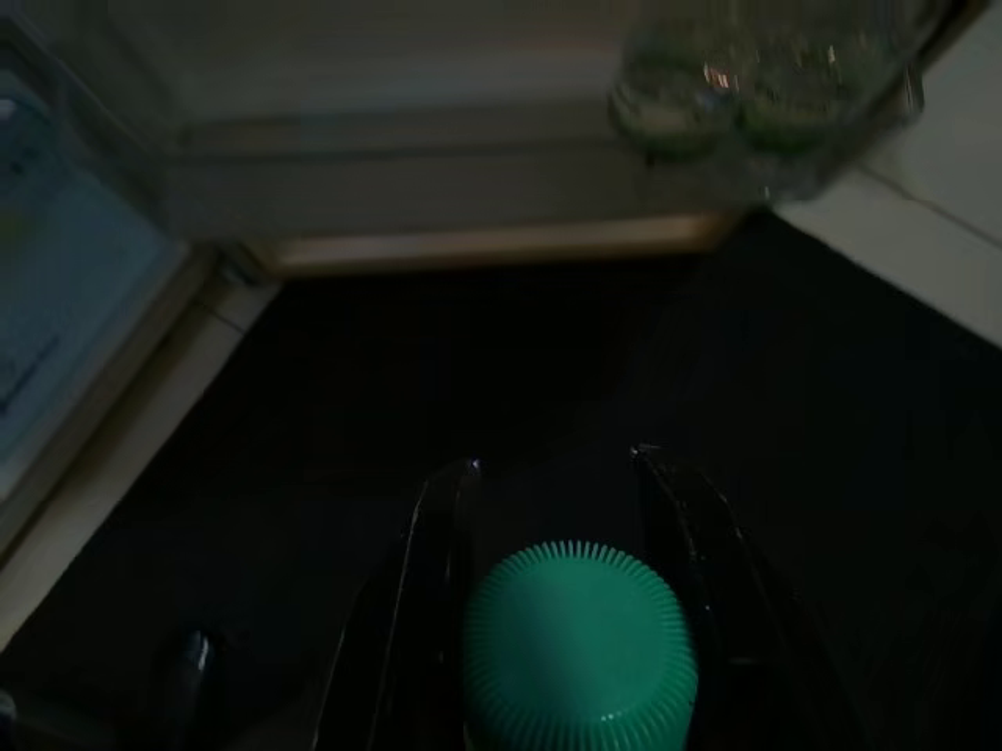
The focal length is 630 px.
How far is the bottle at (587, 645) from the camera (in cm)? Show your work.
Real size ≈ 2.6 cm
Opposite edges: (464, 645), (692, 645)
Size in pixels = 692 − 464 = 228 px
Distance from the camera = focal length × real size ÷ size in pixels = 630 × 2.6 ÷ 228 = 7.2 cm
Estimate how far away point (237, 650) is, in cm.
61.3
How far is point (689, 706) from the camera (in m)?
0.07
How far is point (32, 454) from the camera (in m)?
0.57
